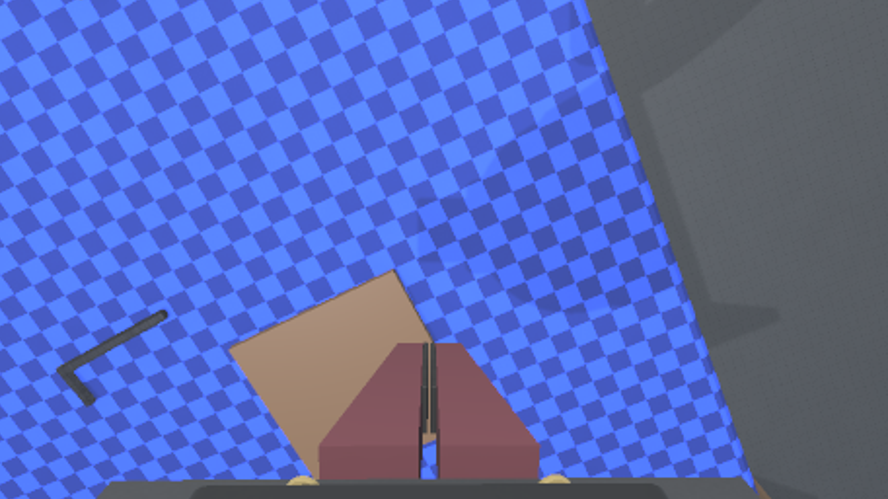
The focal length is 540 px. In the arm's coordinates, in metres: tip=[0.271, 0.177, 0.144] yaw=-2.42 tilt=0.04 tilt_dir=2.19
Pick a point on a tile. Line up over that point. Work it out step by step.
Tile: at (330, 359)
Going straight down, the gripper lands at: (430, 269)
Offset right in the picture ≈ -0.040 m
Offset up in the picture ≈ -0.038 m
Picture right, in the arm's axes = (cos(yaw), sin(yaw)) = (cos(-2.42), sin(-2.42)) = (-0.751, -0.661)
Picture up, in the arm's axes = (-sin(yaw), cos(yaw)) = (0.661, -0.751)
Move = offset right * picture right + offset up * picture up = -0.040 * (-0.751, -0.661) + (-0.038) * (0.661, -0.751) = (0.005, 0.055) m
Target = tip + move = (0.271, 0.177) + (0.005, 0.055) = (0.276, 0.232) m
Length of the move = sqrt(0.005^2 + 0.055^2) = 0.055 m
Lined up before moving (within 0.02 m)? 0.055 >= 0.02, so no
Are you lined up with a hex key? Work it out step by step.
Hex key: at (100, 351)
Going straight down, the gripper lands at: (430, 269)
Offset right in the picture ≈ -0.131 m
Offset up in the picture ≈ -0.034 m
Picture right, in the arm's axes = (cos(yaw), sin(yaw)) = (cos(-2.42), sin(-2.42)) = (-0.751, -0.661)
Picture up, in the arm's axes = (-sin(yaw), cos(yaw)) = (0.661, -0.751)
Move = offset right * picture right + offset up * picture up = -0.131 * (-0.751, -0.661) + (-0.034) * (0.661, -0.751) = (0.076, 0.112) m
Target = tip + move = (0.271, 0.177) + (0.076, 0.112) = (0.347, 0.289) m
Length of the move = sqrt(0.076^2 + 0.112^2) = 0.135 m
Lined up (within 0.02 m)? 0.135 >= 0.02, so no
